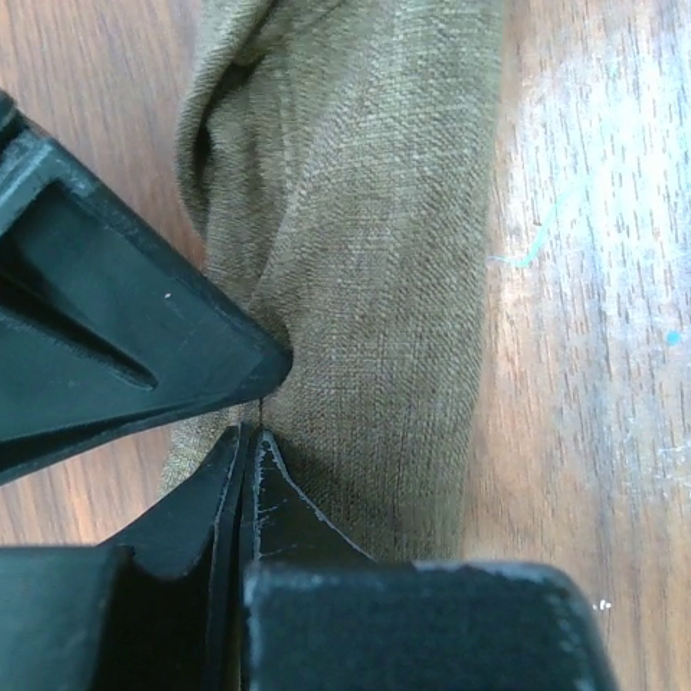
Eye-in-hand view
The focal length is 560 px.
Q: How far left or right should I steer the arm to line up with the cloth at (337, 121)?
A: For the fingers to line up with the cloth, the hand should shift 0.8in right.
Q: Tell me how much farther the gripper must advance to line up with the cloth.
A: Only counting the approach direction, the cloth is forward of the fingertip plane by 1.7in.
